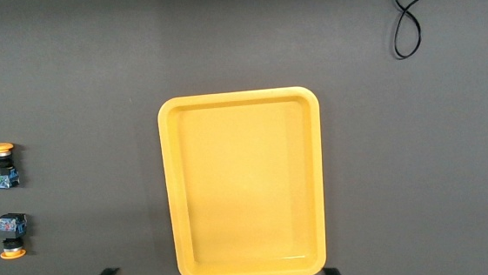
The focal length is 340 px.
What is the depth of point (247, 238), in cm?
61.7
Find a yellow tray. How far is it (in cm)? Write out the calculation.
Pixel: (241, 151)
Endpoints: (167, 192), (322, 179)
Apparent size = sqrt((322 - 167)**2 + (192 - 179)**2) = 156 px
Actual size ~ 26.4 cm
Distance from the camera = focal length * actual size / apparent size = 340 * 26.4 / 156 = 57.5 cm
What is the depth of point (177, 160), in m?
0.584
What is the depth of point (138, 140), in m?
0.594
